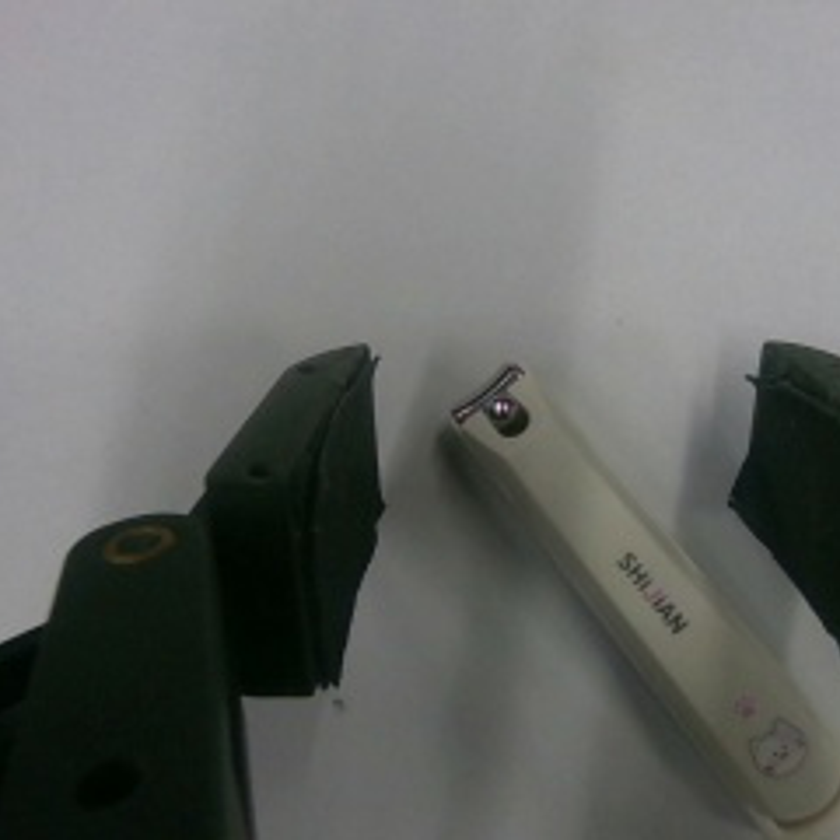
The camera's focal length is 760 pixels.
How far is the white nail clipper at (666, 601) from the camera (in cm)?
9.4
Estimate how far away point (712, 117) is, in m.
0.115
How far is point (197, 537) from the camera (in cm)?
6.6
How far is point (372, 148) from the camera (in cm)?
11.6
